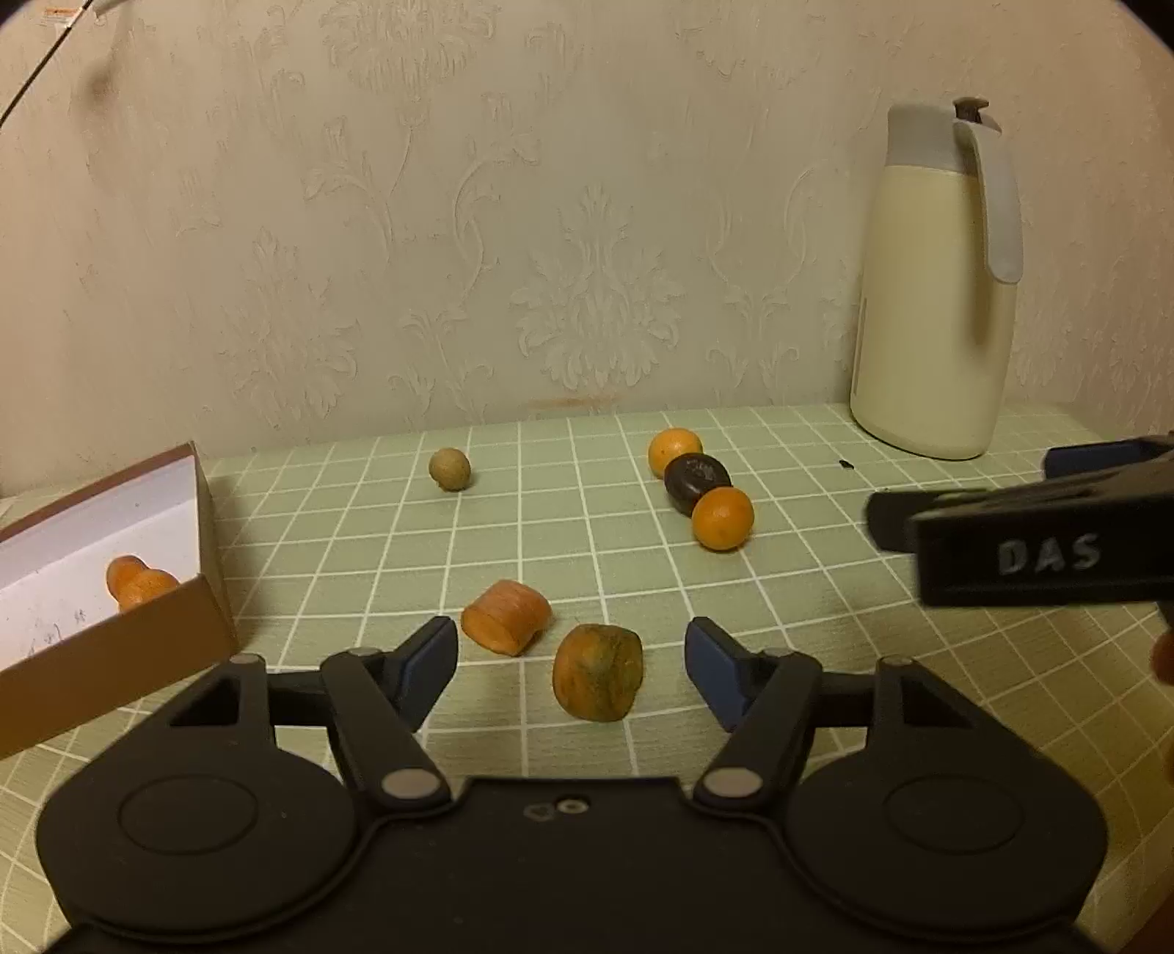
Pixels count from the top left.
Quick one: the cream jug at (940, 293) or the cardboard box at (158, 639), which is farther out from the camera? cream jug
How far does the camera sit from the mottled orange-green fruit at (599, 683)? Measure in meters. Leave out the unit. 0.181
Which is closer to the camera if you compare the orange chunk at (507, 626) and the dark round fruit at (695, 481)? orange chunk
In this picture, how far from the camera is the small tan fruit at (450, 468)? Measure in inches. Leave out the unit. 13.1
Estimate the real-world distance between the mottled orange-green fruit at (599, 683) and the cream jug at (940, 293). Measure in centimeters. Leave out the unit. 33.3
